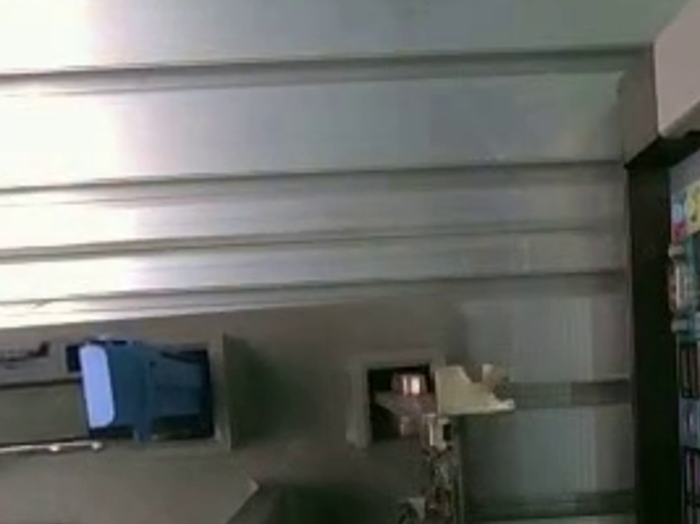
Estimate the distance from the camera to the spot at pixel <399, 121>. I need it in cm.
37.7 centimetres
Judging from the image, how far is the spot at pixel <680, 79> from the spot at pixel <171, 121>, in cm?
17.5 centimetres
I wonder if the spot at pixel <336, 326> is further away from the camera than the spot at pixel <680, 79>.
yes
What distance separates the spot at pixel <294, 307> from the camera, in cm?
36.4 centimetres
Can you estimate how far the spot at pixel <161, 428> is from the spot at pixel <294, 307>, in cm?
9.8 centimetres
